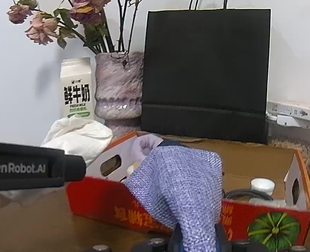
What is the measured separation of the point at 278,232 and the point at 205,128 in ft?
0.956

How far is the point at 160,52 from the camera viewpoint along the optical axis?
0.523 m

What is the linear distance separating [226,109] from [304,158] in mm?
185

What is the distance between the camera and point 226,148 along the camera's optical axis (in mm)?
478

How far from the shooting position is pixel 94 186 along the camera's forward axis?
33.2cm

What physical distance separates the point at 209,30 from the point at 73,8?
0.273m

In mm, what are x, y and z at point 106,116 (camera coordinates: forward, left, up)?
(578, 109, 23)

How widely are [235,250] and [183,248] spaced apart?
21 millimetres

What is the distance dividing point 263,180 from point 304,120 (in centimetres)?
13.7

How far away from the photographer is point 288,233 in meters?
0.237

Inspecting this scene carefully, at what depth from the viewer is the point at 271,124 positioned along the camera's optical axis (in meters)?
0.473

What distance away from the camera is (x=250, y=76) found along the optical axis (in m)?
0.451

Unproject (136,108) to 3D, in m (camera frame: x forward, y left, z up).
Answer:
(0.574, 0.040, 0.039)

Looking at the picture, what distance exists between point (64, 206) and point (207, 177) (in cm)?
32.3

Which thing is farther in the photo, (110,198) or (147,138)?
(147,138)

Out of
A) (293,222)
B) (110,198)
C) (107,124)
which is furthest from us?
(107,124)

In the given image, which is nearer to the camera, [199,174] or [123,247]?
[199,174]

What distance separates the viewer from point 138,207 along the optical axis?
0.310 metres

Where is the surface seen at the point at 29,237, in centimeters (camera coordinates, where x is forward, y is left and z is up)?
(31.2, 18.4, -14.5)

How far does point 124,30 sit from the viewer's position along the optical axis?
2.171 ft

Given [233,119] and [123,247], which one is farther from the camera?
[233,119]

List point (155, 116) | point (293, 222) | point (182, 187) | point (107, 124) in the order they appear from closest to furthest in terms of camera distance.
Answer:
1. point (182, 187)
2. point (293, 222)
3. point (155, 116)
4. point (107, 124)

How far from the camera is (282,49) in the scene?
1.708 feet
